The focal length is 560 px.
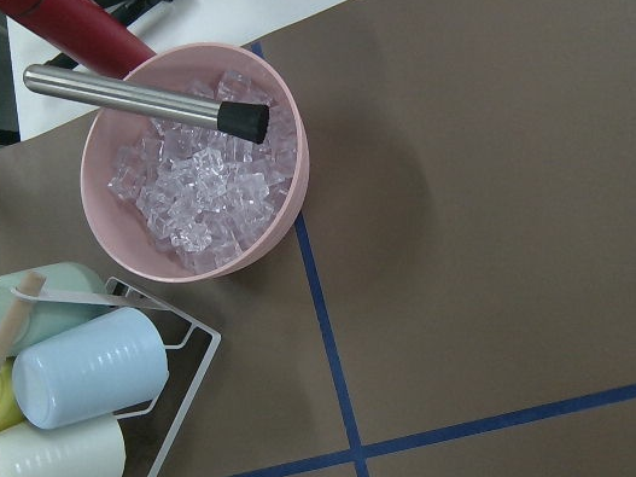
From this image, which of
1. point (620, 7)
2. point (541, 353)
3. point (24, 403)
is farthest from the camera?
point (620, 7)

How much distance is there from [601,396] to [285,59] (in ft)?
1.31

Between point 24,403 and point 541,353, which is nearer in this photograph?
point 24,403

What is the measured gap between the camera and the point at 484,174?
464 mm

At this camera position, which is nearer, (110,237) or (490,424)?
(490,424)

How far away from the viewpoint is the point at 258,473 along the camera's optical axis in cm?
47.9

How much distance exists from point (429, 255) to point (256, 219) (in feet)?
0.48

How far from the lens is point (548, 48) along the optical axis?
466mm

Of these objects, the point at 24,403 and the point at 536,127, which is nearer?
the point at 24,403

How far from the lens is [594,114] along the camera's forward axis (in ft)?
1.46

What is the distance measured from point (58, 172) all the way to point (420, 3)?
40.6 centimetres

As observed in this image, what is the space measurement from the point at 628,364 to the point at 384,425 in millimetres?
190

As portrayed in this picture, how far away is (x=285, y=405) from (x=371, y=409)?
76 millimetres

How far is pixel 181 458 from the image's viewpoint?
50.4cm

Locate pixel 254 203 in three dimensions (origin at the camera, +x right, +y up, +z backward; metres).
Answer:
(-0.051, 0.028, -0.454)

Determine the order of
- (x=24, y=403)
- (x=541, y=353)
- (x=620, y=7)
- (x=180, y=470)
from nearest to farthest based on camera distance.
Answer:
(x=24, y=403) → (x=541, y=353) → (x=620, y=7) → (x=180, y=470)

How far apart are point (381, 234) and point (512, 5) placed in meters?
0.23

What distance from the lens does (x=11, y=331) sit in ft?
1.26

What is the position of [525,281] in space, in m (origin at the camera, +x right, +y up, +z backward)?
(0.164, -0.034, -0.439)

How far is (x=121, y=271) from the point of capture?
55.6cm

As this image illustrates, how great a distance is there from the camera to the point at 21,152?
62.7cm

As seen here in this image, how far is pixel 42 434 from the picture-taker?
0.39 metres

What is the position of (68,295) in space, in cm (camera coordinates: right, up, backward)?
(-18.3, -4.2, -41.5)
